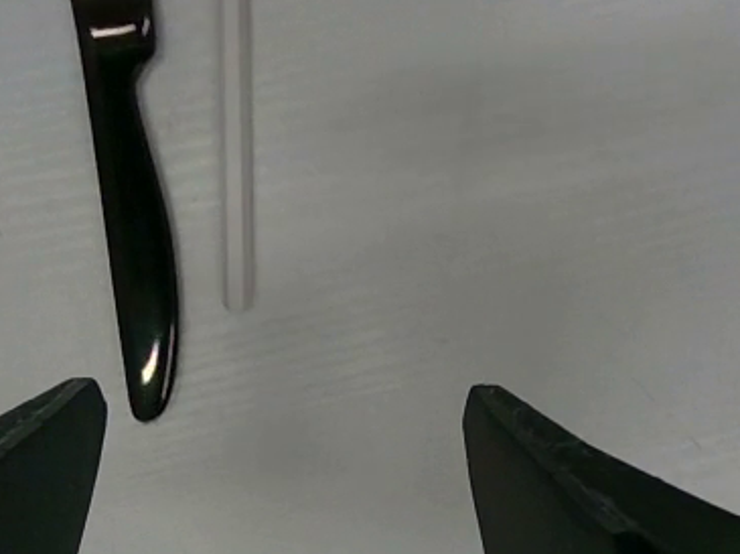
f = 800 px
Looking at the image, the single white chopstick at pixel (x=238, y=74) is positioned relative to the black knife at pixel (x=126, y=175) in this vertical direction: up.
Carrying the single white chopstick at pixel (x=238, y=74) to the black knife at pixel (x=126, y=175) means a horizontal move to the left in the frame.
